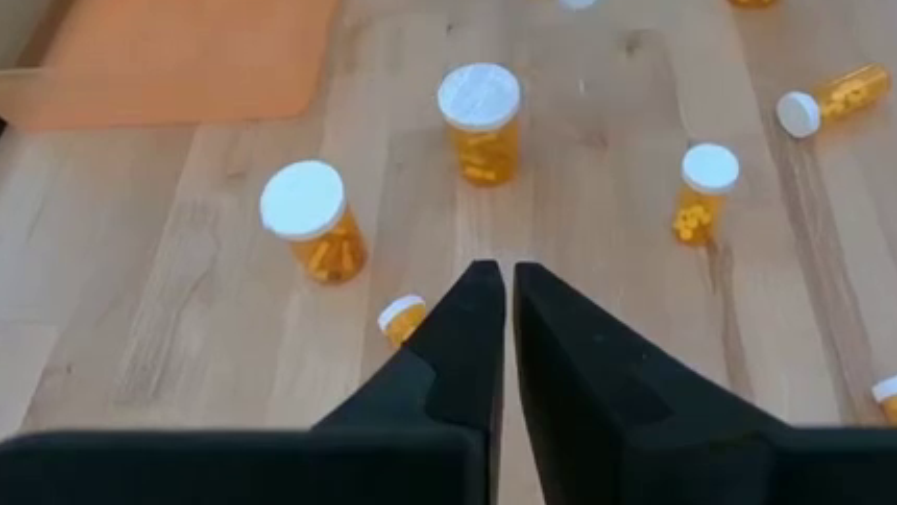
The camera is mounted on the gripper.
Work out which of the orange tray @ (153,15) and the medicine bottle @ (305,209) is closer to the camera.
The medicine bottle.
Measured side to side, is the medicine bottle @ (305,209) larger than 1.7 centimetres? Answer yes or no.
Yes.
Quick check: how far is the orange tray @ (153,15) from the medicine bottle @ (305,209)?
0.309 metres.
